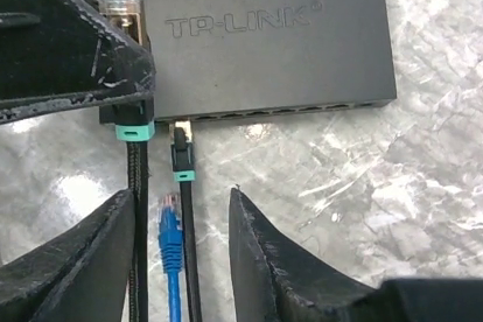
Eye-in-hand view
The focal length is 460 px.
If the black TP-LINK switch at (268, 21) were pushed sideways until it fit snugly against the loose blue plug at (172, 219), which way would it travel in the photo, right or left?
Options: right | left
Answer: left
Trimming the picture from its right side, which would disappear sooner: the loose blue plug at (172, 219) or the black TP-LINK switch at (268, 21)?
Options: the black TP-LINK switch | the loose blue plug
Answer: the black TP-LINK switch
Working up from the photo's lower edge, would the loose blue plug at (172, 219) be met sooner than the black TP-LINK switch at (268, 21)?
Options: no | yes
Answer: yes
